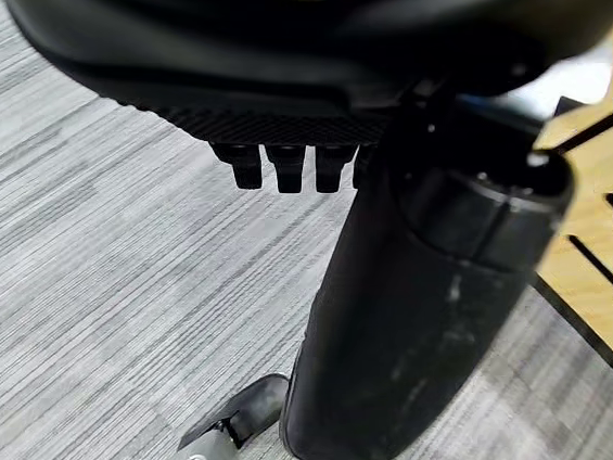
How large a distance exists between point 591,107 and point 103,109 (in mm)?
777

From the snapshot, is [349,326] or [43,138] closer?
[349,326]

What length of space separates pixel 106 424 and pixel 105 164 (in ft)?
1.446

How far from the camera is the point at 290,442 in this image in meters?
0.079

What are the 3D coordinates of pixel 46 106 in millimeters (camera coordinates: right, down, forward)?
(-497, -235, 644)

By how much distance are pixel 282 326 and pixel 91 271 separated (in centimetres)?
33.8

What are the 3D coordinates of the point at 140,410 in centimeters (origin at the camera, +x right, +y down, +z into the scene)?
(-25.8, 28.2, 51.9)

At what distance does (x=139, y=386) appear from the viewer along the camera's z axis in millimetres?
528

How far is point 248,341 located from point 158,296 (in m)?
0.172

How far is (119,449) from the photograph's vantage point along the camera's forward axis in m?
0.502

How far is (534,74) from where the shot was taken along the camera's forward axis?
0.049 m

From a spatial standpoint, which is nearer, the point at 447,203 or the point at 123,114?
the point at 447,203

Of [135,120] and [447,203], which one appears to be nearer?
[447,203]

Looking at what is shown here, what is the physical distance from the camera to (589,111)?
0.356 m

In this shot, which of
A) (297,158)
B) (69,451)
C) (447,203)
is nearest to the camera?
(447,203)

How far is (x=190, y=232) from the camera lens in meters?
0.605

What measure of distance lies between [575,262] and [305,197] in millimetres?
465

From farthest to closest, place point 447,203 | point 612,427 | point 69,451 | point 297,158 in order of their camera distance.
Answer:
point 612,427, point 69,451, point 297,158, point 447,203

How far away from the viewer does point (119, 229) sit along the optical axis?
1.951 ft

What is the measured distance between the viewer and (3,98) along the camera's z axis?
2.099ft

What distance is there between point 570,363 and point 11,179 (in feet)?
3.613

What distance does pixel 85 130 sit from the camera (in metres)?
0.640

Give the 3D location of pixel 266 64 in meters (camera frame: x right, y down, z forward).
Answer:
(-0.006, -0.024, 0.049)
